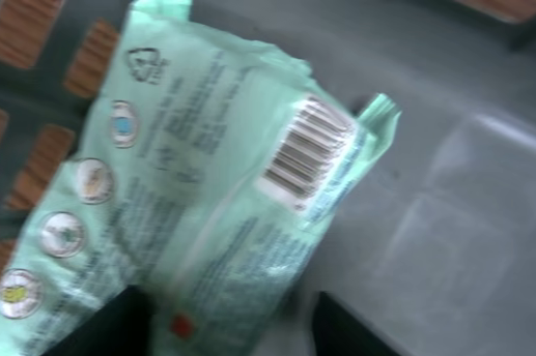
- Figure out whether the teal packet lies left or right of the hand.
= left
- How far does the arm still need to advance before the fingertips are even with the teal packet (inches)? Just the number.
= 0.3
- In the gripper frame, where vertically is the teal packet compared with the gripper's line of pointing (inches)? Just the number. Count up as positive.
= +1.0
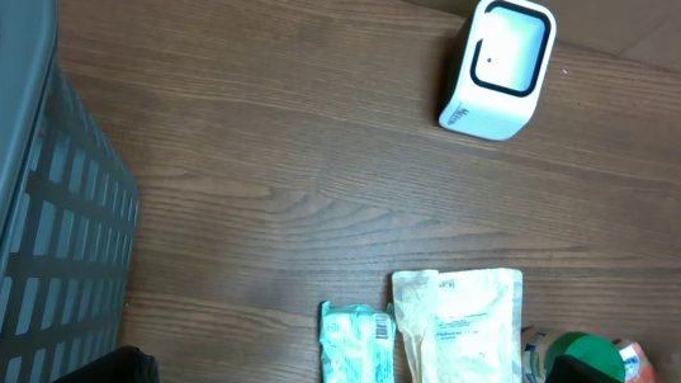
- Figure out whether the white barcode scanner lies left or right of the hand.
= right
- How far does the arm still need to advance before the fingertips are even with the teal packet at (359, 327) (inches)? Just the number.
= 9.7
- In the gripper frame, where vertically is the white barcode scanner compared with the gripper's line of pointing (inches)? Just the number. Use signs: + is up.
= +2.3
